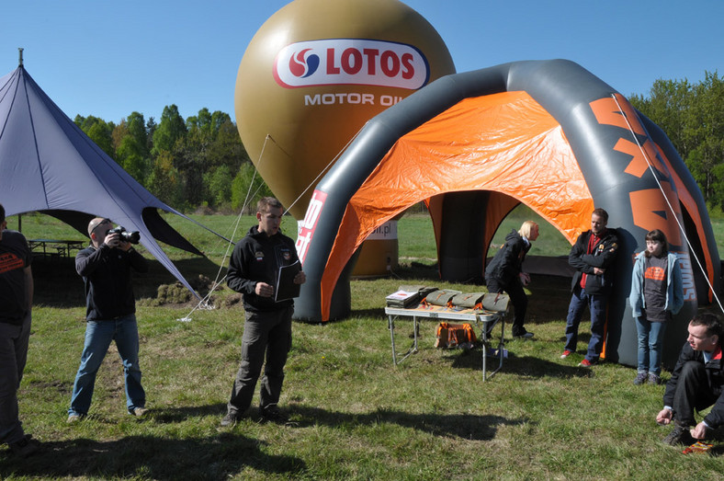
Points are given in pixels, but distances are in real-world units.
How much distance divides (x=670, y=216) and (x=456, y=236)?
585 cm

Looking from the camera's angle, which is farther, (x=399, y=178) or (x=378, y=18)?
(x=378, y=18)

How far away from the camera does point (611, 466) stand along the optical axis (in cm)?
341

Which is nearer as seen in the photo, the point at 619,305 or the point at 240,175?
the point at 619,305

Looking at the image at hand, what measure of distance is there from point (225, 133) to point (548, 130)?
185 feet

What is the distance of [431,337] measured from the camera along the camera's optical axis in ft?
22.2

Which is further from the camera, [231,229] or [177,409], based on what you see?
[231,229]

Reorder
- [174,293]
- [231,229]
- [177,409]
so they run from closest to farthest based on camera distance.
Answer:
1. [177,409]
2. [174,293]
3. [231,229]

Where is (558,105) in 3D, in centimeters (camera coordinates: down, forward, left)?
(-180, 676, -262)

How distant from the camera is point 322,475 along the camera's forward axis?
3.33 m

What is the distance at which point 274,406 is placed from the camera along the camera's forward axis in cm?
411

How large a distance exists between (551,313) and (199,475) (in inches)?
260

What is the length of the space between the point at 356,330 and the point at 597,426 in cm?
360

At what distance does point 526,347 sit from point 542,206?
69.4 inches

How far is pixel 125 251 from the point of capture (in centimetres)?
407

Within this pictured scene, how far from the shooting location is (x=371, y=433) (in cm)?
391

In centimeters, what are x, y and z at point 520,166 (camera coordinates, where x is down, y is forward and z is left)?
(-96, 663, -208)

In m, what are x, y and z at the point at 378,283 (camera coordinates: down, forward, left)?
(0.93, 10.95, -0.35)

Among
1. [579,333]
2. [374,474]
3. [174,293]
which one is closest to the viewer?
[374,474]

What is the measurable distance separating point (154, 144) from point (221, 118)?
1096 cm

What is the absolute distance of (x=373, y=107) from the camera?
10.7 meters

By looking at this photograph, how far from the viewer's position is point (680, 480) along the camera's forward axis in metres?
3.21

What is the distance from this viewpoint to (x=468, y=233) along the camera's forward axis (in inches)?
441
